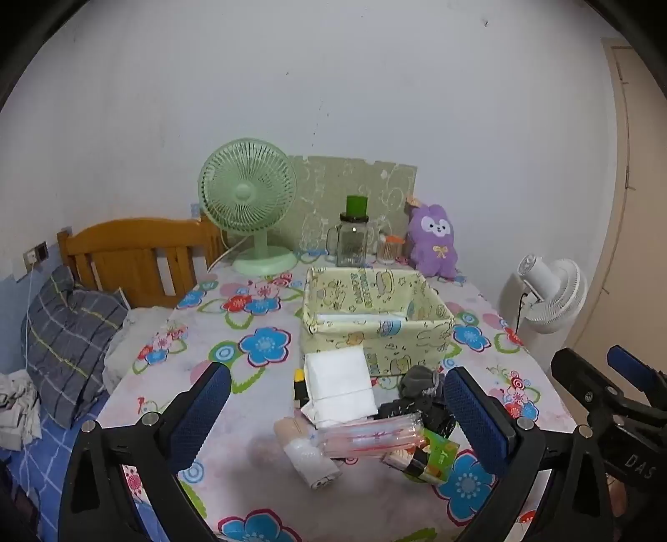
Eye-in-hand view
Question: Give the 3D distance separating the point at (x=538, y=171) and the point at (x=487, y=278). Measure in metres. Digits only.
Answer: 0.462

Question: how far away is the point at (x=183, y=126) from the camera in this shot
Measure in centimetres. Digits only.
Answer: 55.5

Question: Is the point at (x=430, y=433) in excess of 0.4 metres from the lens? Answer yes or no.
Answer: No

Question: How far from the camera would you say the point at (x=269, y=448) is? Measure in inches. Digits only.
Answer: 9.4

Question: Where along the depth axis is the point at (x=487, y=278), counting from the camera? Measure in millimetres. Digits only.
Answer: 829

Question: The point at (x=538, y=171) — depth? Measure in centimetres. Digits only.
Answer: 63.0

